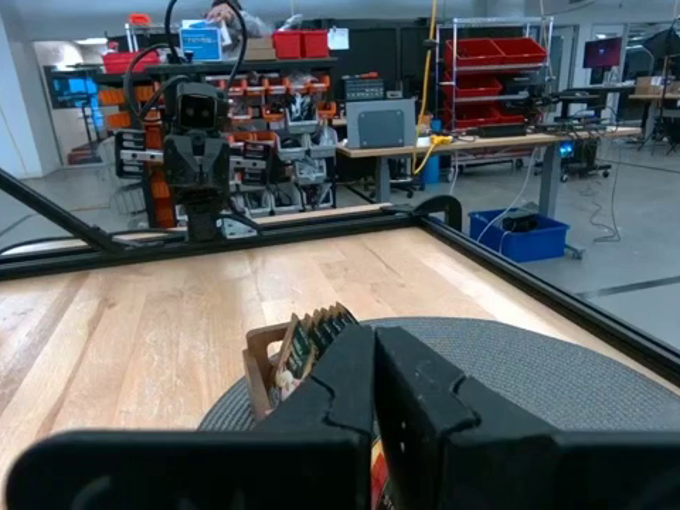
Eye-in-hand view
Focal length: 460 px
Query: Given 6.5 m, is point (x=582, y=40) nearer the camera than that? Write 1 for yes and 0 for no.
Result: 1
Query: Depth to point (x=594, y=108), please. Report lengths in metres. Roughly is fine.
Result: 3.35 m
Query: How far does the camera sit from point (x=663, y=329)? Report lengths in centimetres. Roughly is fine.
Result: 184 cm
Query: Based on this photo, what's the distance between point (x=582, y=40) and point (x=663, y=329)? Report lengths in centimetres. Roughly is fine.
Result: 295 cm
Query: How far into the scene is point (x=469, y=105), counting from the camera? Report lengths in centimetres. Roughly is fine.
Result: 353 cm
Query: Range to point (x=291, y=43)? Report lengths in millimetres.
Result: 2136 mm
